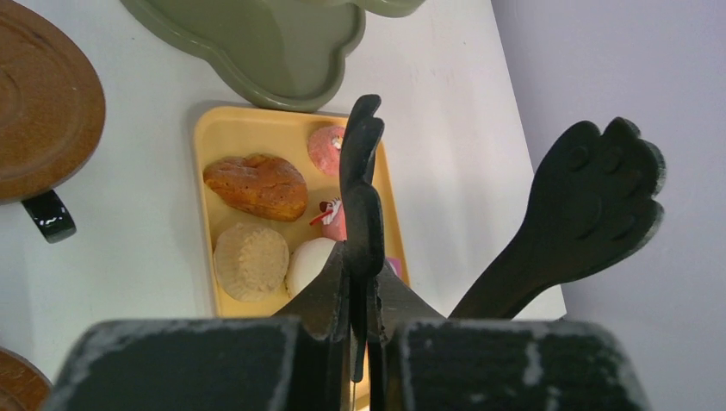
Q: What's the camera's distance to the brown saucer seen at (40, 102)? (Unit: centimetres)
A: Around 18.9 centimetres.
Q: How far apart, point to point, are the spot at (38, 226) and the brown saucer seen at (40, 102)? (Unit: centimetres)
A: Around 6.5 centimetres.
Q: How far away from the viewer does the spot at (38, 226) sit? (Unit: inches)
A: Around 7.7 inches.
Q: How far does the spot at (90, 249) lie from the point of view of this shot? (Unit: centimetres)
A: Around 26.7 centimetres.
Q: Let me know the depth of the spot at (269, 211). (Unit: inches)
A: Around 13.4 inches.
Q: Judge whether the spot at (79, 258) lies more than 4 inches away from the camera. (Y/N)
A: Y.
